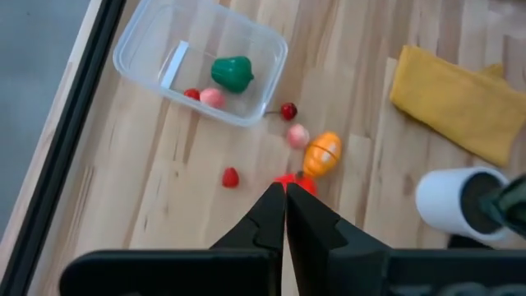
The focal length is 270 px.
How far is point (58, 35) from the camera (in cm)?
118.1
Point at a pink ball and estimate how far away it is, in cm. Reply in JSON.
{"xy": [212, 98], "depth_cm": 34.8}
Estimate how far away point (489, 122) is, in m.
0.430
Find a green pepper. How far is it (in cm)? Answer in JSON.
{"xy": [233, 76], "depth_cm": 34.6}
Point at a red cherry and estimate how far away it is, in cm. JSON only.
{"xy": [289, 110], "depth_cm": 37.5}
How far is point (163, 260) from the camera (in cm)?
3.4
